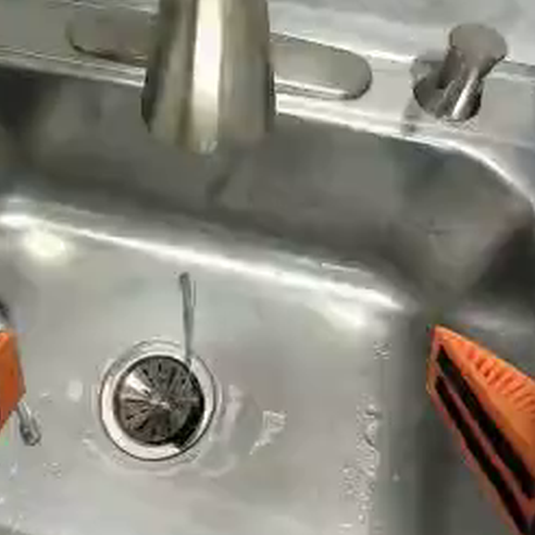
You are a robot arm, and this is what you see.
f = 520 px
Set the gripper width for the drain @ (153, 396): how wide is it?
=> approximately 4 in
